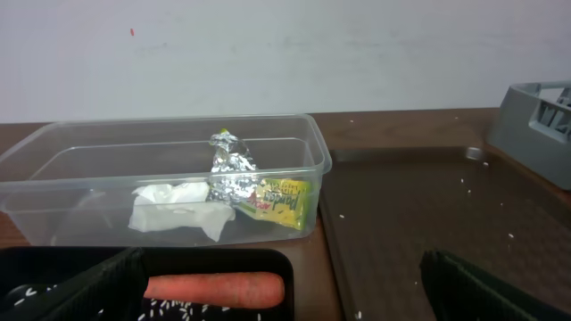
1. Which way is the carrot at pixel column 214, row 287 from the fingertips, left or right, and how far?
left: 6.2 cm
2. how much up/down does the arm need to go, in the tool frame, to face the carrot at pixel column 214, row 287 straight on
down: 13.3 cm
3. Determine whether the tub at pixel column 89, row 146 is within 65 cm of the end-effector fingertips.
yes
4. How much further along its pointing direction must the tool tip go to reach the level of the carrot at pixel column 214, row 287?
about 10.2 cm
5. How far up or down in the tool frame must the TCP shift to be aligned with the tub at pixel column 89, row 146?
down: 7.0 cm
